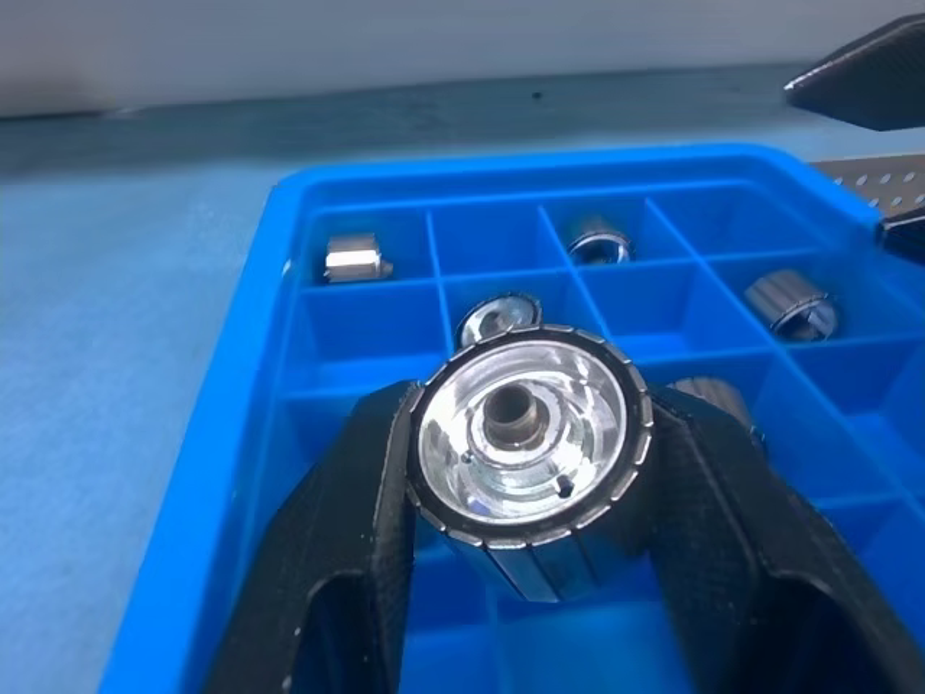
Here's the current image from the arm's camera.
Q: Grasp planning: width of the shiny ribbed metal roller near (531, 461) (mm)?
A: 35 mm.
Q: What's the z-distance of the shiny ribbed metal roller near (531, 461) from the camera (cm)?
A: 8.3 cm.
